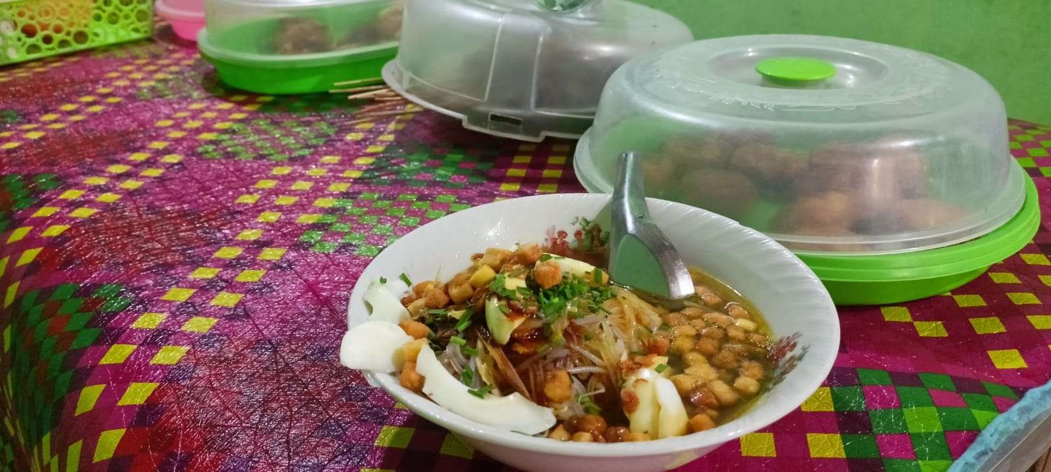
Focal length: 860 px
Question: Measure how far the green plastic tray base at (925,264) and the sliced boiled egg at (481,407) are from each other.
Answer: 9.8 in

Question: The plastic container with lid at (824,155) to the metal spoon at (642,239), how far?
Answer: 4.2 in

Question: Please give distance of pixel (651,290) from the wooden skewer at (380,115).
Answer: 15.2 in

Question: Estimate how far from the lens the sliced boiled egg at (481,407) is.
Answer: 12.5 in

